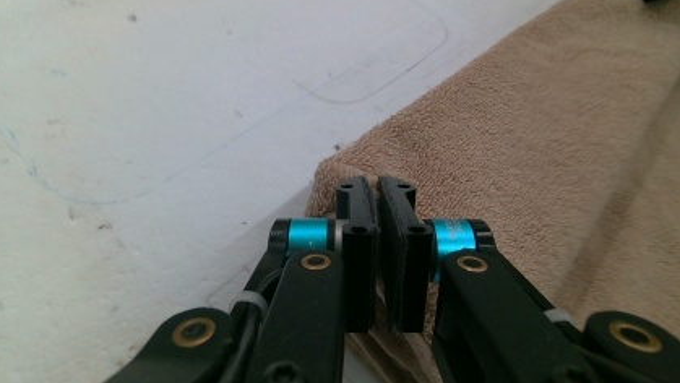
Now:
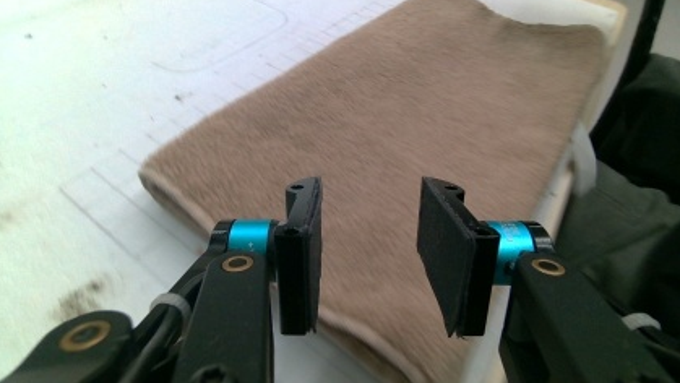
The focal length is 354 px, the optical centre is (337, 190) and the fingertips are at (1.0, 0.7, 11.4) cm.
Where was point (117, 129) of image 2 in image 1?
[267, 195]
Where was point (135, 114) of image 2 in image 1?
[285, 169]
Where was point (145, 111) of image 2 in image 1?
[297, 164]
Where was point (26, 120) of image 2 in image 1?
[147, 169]
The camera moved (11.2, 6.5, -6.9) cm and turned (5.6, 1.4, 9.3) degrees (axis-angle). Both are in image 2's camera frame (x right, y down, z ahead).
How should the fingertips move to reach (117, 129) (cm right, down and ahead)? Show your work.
In image 1: (267, 195)
Lens distortion: small
Without the rotation = (267, 195) rotated by (-5.6, -1.4, -9.3) degrees = (262, 242)
Disparity in x = 262 - 117 = 145 px
Pixels from centre = 262 - 337 = -75 px
Depth = (focal length * move right - pixels from centre * move ahead) / disparity = (354 * 11.2 - (-75) * (-6.9)) / 145 = (3964.8 - 517.5) / 145 = 3447.3 / 145 = 23.8 cm
Right of the camera ≈ -15.0 cm
Down from the camera ≈ -4.1 cm
Offset = (right, down, depth) - fingertips = (-15.0, -4.1, 23.8) - (1.0, 0.7, 11.4) = (-16.0, -4.8, 12.4) cm
Between the fingers? no
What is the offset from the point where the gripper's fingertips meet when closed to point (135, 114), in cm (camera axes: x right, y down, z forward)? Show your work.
In image 1: (285, 169)
Lens distortion: small
Without the rotation = (285, 169) rotated by (-5.6, -1.4, -9.3) degrees = (276, 213)
Disparity in x = 276 - 135 = 141 px
Pixels from centre = 276 - 337 = -61 px
Depth = (focal length * move right - pixels from centre * move ahead) / disparity = (354 * 11.2 - (-61) * (-6.9)) / 141 = (3964.8 - 420.9) / 141 = 3543.9 / 141 = 25.1 cm
Right of the camera ≈ -14.5 cm
Down from the camera ≈ -5.4 cm
Offset = (right, down, depth) - fingertips = (-14.5, -5.4, 25.1) - (1.0, 0.7, 11.4) = (-15.5, -6.1, 13.7) cm
Between the fingers? no
